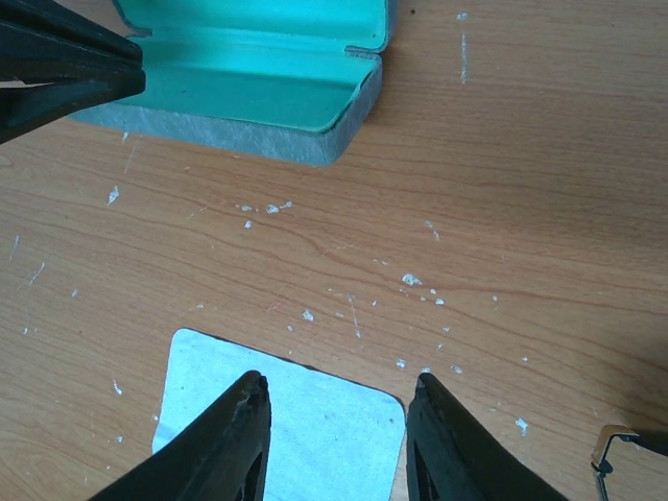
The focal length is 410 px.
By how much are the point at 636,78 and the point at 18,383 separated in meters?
0.400

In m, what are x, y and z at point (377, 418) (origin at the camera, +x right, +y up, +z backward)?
(0.021, -0.082, -0.198)

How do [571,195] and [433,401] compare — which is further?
[571,195]

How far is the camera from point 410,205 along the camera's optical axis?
19.5 cm

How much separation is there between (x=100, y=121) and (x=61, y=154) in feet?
0.315

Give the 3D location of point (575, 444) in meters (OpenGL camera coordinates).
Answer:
(0.102, -0.082, -0.170)

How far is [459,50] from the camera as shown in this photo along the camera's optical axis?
0.617 feet

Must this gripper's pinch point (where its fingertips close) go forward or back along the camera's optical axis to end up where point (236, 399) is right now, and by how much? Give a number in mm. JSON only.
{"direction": "back", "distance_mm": 19}

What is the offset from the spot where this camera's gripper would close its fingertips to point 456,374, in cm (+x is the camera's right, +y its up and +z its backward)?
(5.5, -2.5, -9.1)

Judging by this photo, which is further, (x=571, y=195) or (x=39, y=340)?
(x=39, y=340)

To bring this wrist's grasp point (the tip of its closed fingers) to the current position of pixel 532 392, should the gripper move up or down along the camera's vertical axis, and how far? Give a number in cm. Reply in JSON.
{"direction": "down", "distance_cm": 3.0}

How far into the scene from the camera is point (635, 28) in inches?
6.50

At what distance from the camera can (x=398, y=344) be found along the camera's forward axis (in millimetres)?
196

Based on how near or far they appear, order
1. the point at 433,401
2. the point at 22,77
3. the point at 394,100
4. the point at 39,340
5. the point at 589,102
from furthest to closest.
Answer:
the point at 39,340
the point at 394,100
the point at 589,102
the point at 22,77
the point at 433,401

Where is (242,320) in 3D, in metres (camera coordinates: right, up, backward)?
(-0.050, -0.040, -0.224)

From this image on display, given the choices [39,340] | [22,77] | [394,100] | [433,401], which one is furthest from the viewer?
[39,340]

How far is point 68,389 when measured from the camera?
0.268 metres

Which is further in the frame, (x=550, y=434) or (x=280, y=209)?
(x=280, y=209)

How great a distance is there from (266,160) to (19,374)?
0.779 ft

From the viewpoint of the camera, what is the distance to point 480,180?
184 millimetres

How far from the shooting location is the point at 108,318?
0.844 ft

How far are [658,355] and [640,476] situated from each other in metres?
0.049

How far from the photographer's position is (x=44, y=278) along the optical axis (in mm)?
277

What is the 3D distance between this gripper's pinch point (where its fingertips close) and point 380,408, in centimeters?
11.4

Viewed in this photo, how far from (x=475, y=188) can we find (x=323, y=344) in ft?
0.348

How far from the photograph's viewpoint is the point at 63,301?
27.1 centimetres

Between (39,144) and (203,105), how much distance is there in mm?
172
